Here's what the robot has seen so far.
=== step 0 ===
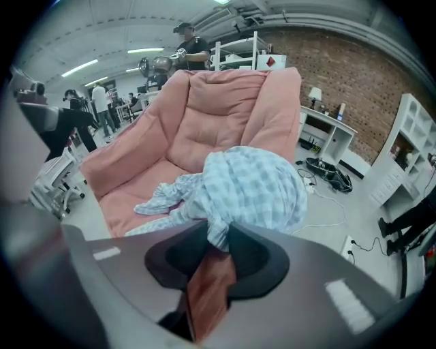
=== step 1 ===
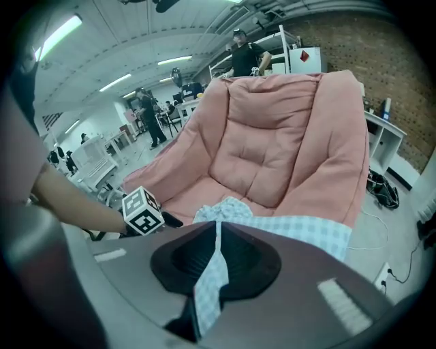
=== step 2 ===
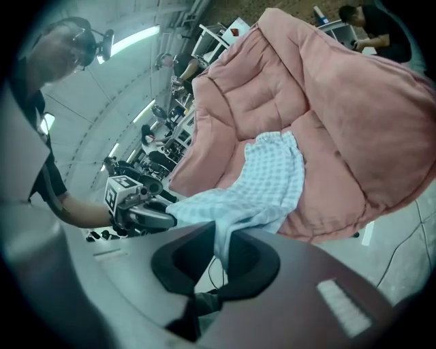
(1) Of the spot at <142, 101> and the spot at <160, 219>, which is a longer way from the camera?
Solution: the spot at <142, 101>
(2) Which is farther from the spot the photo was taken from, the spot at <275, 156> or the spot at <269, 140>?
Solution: the spot at <269, 140>
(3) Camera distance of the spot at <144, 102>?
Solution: 305.7 cm
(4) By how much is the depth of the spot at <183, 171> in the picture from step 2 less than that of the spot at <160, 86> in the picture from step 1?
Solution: 319.6 cm
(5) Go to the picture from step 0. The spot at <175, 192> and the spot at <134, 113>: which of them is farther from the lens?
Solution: the spot at <134, 113>
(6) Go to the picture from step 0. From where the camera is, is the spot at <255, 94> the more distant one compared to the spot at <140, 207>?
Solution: yes
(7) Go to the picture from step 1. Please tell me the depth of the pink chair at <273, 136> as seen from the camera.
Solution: 34.3 cm
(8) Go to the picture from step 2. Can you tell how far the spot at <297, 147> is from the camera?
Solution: 26.9 cm
